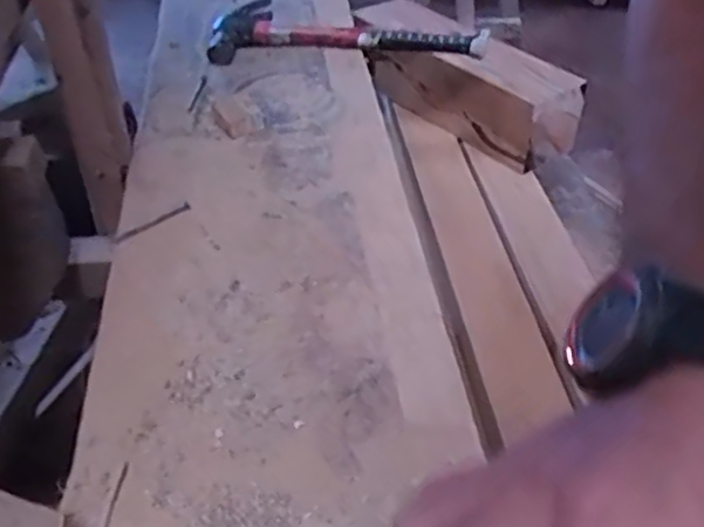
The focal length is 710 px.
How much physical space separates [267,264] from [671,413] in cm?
38.3

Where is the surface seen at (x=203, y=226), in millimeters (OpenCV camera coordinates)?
(-126, -31, 610)

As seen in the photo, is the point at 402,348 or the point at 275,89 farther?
the point at 275,89

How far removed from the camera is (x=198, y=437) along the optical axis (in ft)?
1.47

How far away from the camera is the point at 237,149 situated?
2.285ft

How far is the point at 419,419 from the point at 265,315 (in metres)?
0.15

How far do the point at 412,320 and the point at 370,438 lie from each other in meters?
0.11

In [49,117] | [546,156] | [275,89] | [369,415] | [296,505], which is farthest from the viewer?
[49,117]

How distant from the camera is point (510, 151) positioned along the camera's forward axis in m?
0.90

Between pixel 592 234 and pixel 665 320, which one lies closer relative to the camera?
pixel 665 320

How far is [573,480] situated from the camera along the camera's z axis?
0.23 metres

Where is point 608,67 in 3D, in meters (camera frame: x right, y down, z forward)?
(0.813, -0.620, 2.268)

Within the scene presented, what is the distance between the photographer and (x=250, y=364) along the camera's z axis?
496 mm

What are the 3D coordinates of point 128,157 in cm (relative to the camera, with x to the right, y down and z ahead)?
(-21.0, -9.9, 67.8)

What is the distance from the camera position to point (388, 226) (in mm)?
613

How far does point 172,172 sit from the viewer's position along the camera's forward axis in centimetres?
65.7

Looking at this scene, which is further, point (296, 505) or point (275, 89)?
point (275, 89)

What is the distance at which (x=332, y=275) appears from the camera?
567 millimetres

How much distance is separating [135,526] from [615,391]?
282 mm

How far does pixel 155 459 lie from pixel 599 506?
297mm

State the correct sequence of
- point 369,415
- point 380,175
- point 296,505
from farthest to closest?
point 380,175 → point 369,415 → point 296,505

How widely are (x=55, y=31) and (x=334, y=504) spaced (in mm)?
562

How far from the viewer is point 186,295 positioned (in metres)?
0.55
